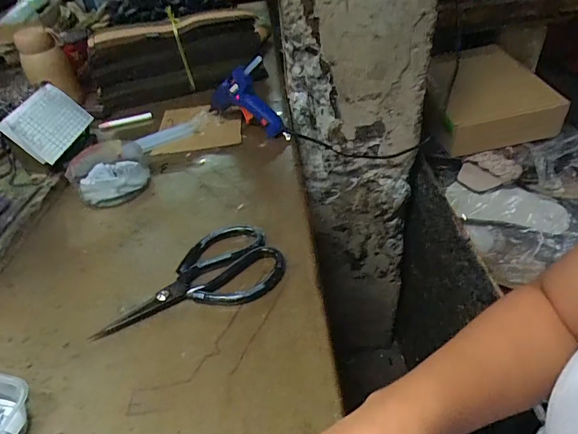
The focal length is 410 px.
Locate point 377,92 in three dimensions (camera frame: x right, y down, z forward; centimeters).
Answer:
(13.1, -18.4, 60.9)

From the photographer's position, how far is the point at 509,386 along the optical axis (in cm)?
27.9

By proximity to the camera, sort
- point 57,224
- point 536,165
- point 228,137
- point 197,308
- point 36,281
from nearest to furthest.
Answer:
point 197,308 → point 36,281 → point 57,224 → point 228,137 → point 536,165

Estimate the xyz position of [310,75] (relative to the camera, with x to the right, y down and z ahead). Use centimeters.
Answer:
(3.3, -21.7, 63.1)

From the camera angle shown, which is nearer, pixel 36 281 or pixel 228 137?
pixel 36 281

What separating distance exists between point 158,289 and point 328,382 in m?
0.191

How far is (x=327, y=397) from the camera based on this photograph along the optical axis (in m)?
0.320

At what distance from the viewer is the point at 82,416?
1.066ft

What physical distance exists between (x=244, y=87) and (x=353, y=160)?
22.0 centimetres

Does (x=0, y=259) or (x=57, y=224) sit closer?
(x=0, y=259)

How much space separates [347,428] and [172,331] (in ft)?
0.642

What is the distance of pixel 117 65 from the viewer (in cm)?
71.5

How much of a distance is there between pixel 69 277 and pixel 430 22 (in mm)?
552

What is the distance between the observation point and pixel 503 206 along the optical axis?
0.774 metres

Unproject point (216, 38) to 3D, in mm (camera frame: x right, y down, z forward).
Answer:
(-130, -319, 733)

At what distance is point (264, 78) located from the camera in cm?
76.1

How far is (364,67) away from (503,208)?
0.404 m

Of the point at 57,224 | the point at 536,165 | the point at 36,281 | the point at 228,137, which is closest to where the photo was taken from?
the point at 36,281

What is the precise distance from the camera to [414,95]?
623mm

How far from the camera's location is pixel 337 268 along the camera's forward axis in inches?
34.24

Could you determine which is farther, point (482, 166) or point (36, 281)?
point (482, 166)

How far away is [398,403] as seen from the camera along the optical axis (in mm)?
249

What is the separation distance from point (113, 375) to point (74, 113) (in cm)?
37.8
